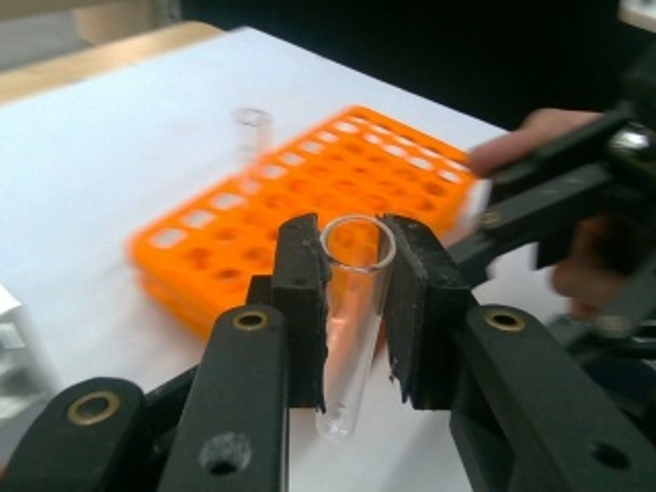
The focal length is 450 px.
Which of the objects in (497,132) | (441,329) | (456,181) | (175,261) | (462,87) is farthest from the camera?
(462,87)

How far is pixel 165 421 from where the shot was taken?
0.225 ft

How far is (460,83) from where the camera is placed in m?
1.065

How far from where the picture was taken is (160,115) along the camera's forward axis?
16.36 inches

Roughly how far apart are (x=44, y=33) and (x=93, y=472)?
8.592 feet

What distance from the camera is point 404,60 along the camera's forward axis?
1127 mm

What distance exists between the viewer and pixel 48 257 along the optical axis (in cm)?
27.6

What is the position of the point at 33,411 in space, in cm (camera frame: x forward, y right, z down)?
(20.6, -14.2, 8.0)

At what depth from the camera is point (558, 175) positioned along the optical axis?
0.182m

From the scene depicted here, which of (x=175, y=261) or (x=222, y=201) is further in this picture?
(x=222, y=201)

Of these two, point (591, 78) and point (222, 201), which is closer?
point (222, 201)

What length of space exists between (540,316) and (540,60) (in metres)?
0.824

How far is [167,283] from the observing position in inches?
8.84

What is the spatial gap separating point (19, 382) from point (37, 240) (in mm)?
126

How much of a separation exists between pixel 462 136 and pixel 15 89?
47.2cm

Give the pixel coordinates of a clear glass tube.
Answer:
(353,316)

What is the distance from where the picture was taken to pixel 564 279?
8.05 inches

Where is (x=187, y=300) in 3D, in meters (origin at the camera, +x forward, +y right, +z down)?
(0.221, -0.071, 0.027)
